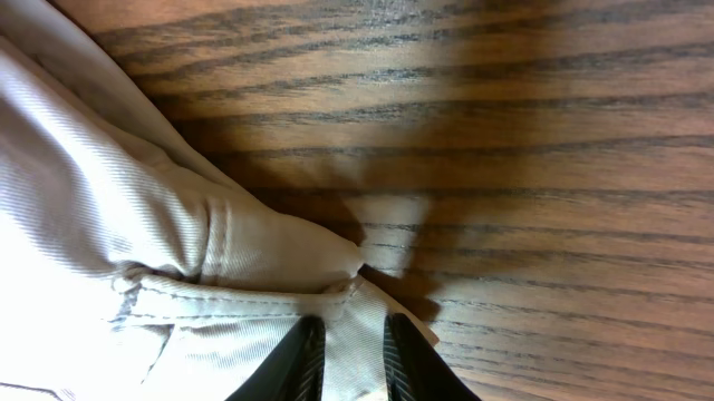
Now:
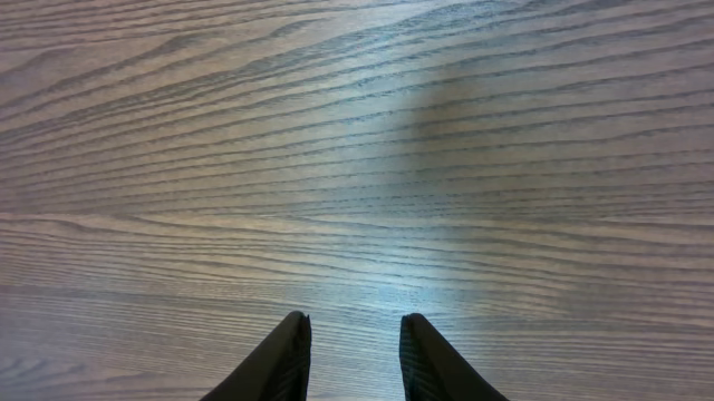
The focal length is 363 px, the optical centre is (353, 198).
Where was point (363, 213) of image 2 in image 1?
[565, 383]
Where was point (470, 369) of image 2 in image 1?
on the gripper
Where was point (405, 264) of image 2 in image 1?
out of view
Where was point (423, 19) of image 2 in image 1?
out of view
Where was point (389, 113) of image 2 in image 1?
out of view
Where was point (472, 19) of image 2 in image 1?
out of view
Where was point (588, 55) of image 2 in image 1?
out of view
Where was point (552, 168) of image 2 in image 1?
out of view
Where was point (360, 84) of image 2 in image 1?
out of view
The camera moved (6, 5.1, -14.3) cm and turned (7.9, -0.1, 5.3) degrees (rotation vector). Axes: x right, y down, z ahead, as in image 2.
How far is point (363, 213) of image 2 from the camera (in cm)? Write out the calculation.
Same point in image 1: (565, 383)
Lens distortion: small
Without the rotation = (565, 383) rotated by (-7.9, 0.1, -5.3) degrees = (603, 428)
Parallax in x = 603 - 363 = 240 px
Pixels from centre = 603 - 353 = 250 px
Depth = (focal length · move right - pixels from centre · move ahead) / parallax = (363 · 6 - 250 · (-14.3)) / 240 = (2178 - (-3575)) / 240 = 5753 / 240 = 24.0 cm
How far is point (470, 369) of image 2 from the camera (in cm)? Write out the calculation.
Same point in image 1: it moves with the camera, so can't triangulate
Depth ≈ 6.3 cm
